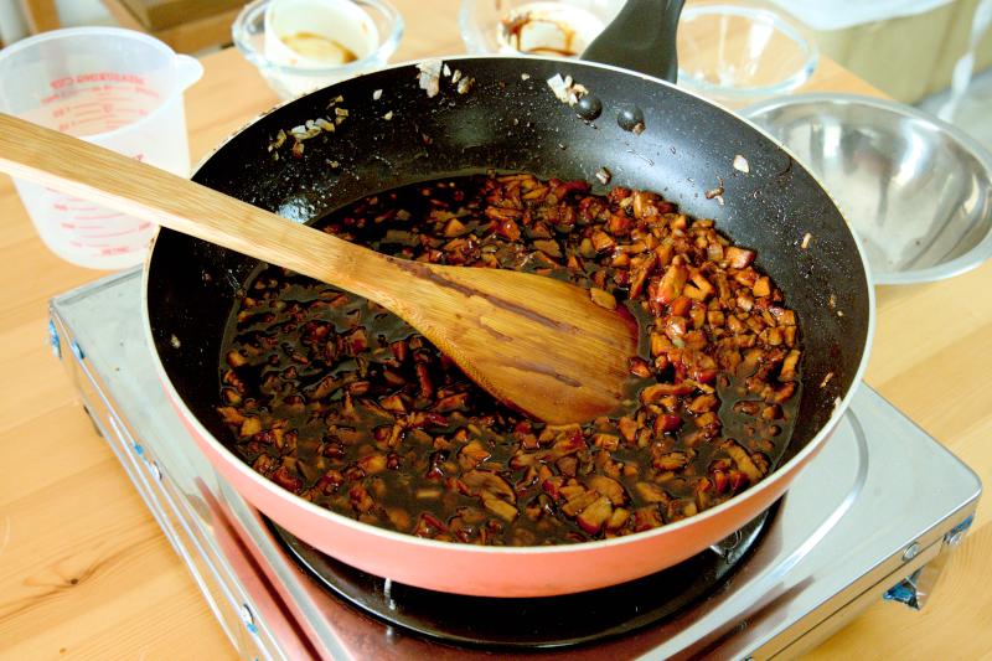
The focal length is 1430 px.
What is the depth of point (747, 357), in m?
0.641
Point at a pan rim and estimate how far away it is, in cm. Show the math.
Position in the image: (523, 551)
Endpoints: (161, 382), (866, 362)
Size in the image = √((866 − 161)² + (382 − 362)²) = 705 px
Actual size ≈ 24.7 cm
Depth = focal length × actual size ÷ size in the image = 1430 × 24.7 ÷ 705 = 50.1 cm
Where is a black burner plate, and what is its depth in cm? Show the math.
Position in the image: (531, 610)
Endpoints: (323, 584), (743, 558)
Size in the image = √((743 − 323)² + (584 − 558)²) = 421 px
Actual size ≈ 16.6 cm
Depth = focal length × actual size ÷ size in the image = 1430 × 16.6 ÷ 421 = 56.4 cm
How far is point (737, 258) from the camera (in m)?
0.684
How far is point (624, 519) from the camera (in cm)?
56.9
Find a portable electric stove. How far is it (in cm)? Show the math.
Position in the image: (668, 613)
Endpoints: (148, 501), (929, 583)
Size in the image = √((929 − 148)² + (583 − 501)²) = 785 px
Actual size ≈ 32.3 cm
Depth = focal length × actual size ÷ size in the image = 1430 × 32.3 ÷ 785 = 58.8 cm
